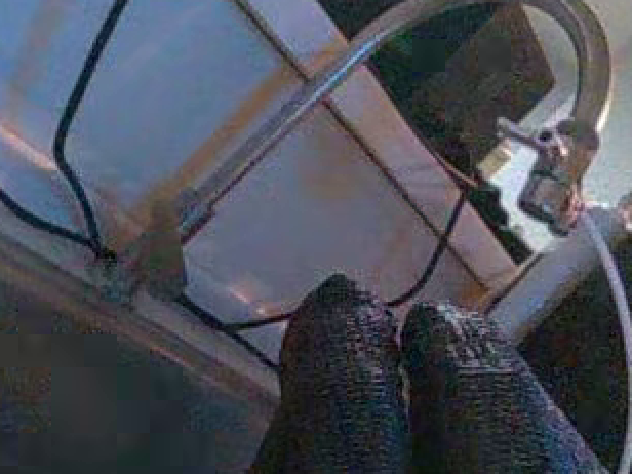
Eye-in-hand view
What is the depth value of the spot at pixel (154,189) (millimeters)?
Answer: 603 mm.
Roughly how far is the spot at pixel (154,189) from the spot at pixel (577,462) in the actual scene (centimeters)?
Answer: 55.4 cm.
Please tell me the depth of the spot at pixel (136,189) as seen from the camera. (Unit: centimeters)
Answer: 59.2 cm.
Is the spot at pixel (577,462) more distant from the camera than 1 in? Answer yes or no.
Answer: Yes.
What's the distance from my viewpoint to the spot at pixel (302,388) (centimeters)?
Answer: 7.2 cm.
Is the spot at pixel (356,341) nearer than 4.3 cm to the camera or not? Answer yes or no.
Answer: No.
